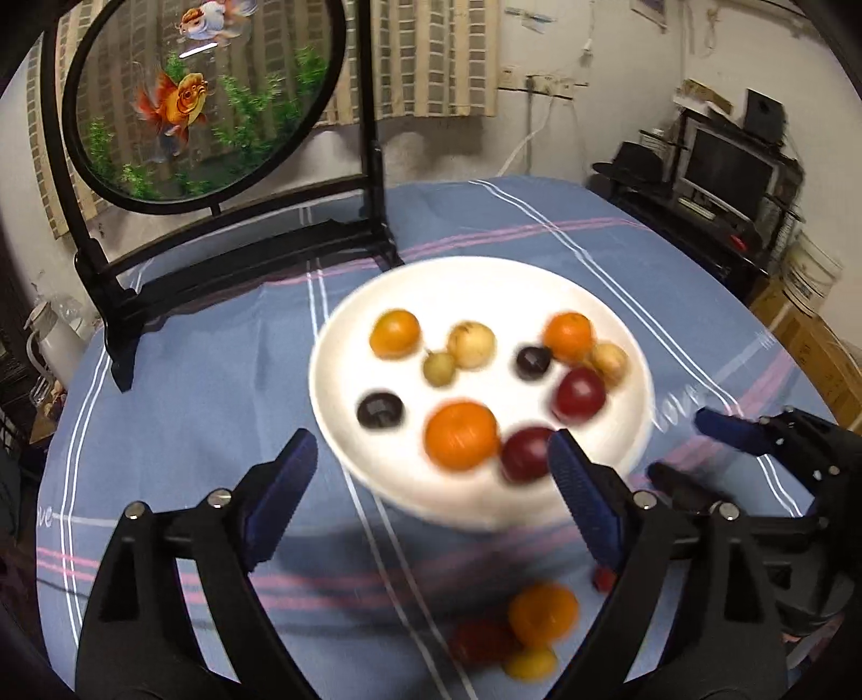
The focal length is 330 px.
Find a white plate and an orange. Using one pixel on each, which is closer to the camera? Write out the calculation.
White plate: at (513, 297), depth ≈ 30.7 cm
Orange: at (462, 436), depth ≈ 17.5 cm
Compare the depths: 17.5 < 30.7
Closer: orange
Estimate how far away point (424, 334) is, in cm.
28.3
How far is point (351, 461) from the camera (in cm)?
17.3
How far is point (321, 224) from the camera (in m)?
0.329
